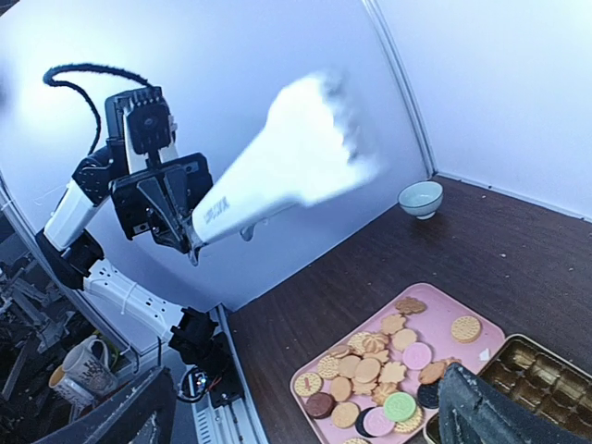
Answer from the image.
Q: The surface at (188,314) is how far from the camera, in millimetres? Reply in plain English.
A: Relative to the camera, the surface at (188,314) sits at a depth of 537 millimetres.
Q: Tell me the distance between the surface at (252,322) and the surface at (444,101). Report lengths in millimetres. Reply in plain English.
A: The actual distance between the surface at (252,322) and the surface at (444,101) is close to 711 millimetres.
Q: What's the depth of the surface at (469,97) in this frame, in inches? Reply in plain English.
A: Along the camera's viewing axis, the surface at (469,97) is 24.4 inches out.
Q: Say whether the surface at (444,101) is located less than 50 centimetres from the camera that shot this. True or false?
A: false
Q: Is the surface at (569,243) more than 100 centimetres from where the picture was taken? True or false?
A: false
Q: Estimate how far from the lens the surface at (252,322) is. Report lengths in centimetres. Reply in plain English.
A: From where the picture was taken, the surface at (252,322) is about 67.9 centimetres away.
